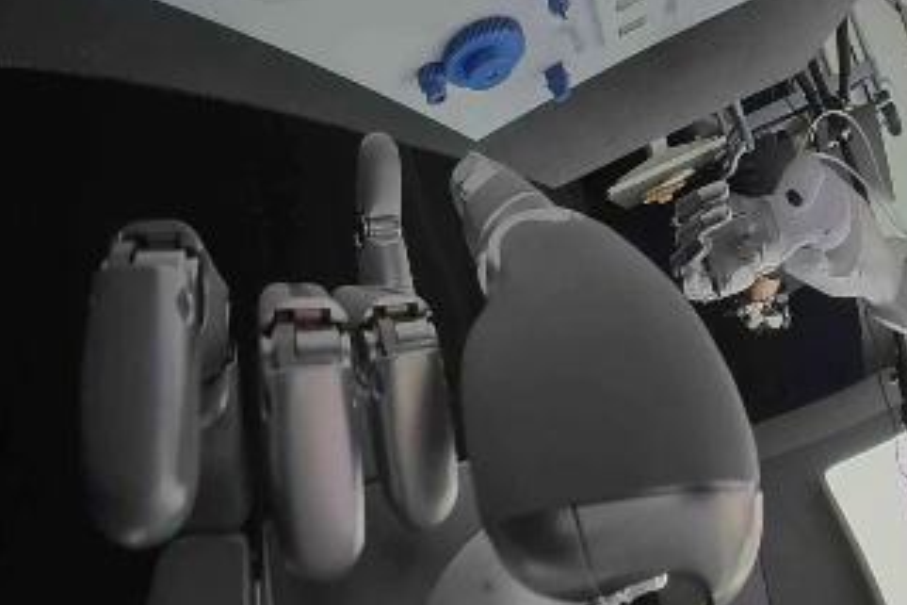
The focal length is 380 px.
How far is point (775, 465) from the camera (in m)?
1.96
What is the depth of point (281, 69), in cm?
21.1
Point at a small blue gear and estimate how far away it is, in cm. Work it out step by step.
Location: (481, 52)
Edges: (484, 21), (484, 89)
Size in the image = 89 - 21 = 68 px
Actual size ~ 4.2 cm
Depth = focal length * actual size / size in the image = 380 * 4.2 / 68 = 23.5 cm
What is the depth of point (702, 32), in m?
0.33
